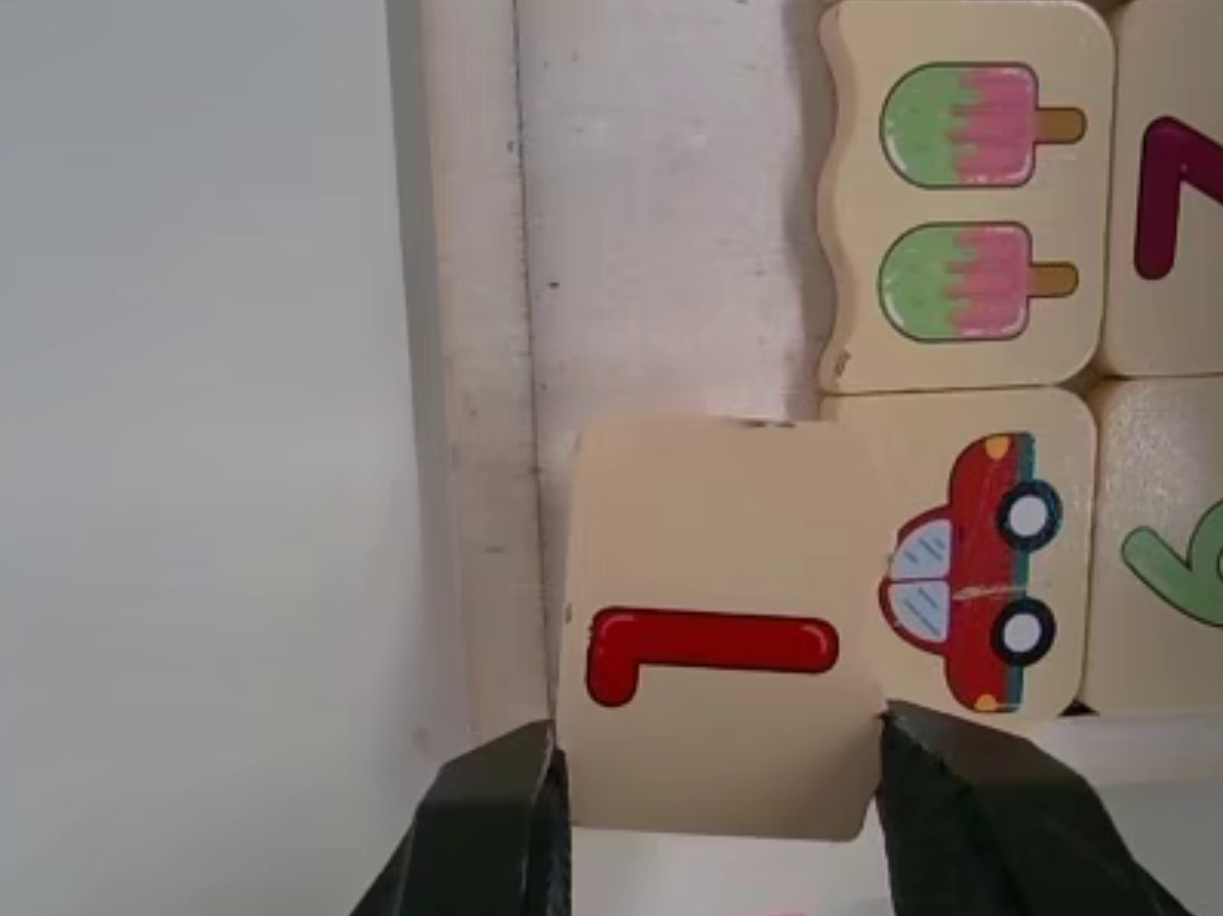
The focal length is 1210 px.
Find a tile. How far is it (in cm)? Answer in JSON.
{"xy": [966, 164], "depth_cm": 11.4}
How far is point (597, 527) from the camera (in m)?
0.097
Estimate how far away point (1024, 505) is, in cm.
12.3
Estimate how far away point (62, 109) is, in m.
0.103
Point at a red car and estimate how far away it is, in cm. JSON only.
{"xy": [954, 594], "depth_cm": 12.3}
